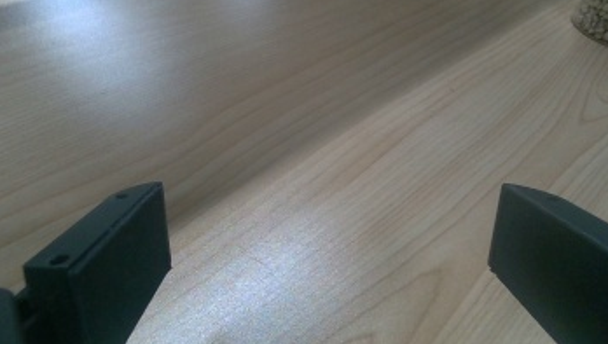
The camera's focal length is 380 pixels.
Which sits in front relative to the camera, the spot at pixel x=425, y=152 or the spot at pixel x=591, y=315? Use a full sentence. Between the spot at pixel x=425, y=152 and the spot at pixel x=591, y=315, the one that comes first in depth is the spot at pixel x=591, y=315.
Distance from camera to the spot at pixel x=523, y=9 minus distance to the wooden table at x=294, y=142: what is it? Use centimetres. Use a full sentence. The spot at pixel x=523, y=9 sits deeper in the scene than the wooden table at x=294, y=142, by 10.6 cm.
Judging from the image, how far is the spot at pixel x=456, y=37 from the spot at pixel x=542, y=96? Use centimetres. Use a full sentence. A string stretched from the spot at pixel x=456, y=37 to the spot at pixel x=542, y=96 would measure 7.0 cm.
From where this photo was taken, how far away is the spot at pixel x=404, y=67? Use centimetres. Use a full sentence. Judging by eye, the spot at pixel x=404, y=67 is 23.5 cm from the camera.
